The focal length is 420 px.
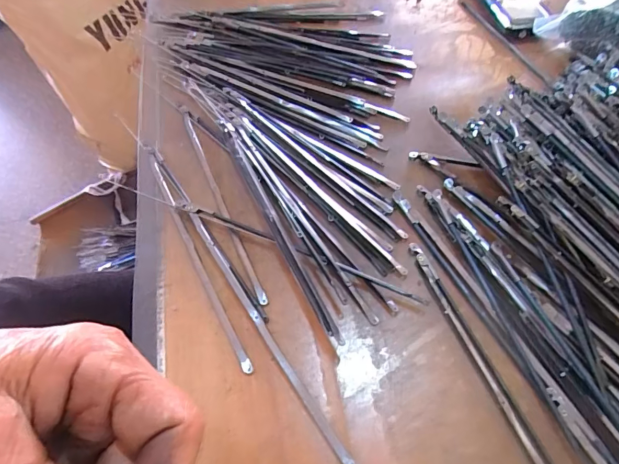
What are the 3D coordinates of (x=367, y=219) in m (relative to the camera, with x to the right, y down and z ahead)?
(0.039, -0.009, 0.279)

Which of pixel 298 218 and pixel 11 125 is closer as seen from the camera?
pixel 298 218

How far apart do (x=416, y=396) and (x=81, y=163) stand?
116.7cm

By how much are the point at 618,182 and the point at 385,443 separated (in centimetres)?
20.6

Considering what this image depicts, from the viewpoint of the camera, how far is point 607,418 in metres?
0.208

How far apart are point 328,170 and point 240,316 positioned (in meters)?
0.120

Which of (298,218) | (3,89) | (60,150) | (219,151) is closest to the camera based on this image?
(298,218)

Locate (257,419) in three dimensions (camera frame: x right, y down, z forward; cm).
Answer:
(-2.6, 9.5, 21.9)

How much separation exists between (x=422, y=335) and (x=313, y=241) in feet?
0.276

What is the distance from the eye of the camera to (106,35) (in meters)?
0.757

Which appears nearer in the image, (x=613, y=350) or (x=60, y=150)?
(x=613, y=350)

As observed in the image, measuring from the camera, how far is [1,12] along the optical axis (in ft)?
2.298

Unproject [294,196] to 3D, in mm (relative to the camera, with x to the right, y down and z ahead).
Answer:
(-10, -25, 285)

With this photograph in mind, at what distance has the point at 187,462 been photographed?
144mm

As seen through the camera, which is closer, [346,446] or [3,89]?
[346,446]

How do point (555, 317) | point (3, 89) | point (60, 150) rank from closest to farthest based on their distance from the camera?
1. point (555, 317)
2. point (60, 150)
3. point (3, 89)

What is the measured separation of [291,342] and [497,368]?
113mm

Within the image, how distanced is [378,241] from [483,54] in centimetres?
23.9

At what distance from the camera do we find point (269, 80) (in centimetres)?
35.3

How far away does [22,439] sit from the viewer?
0.437 ft

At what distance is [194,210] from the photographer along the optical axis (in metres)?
0.277

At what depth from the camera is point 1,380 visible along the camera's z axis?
0.454 feet

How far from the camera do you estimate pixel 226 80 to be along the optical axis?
1.146 feet
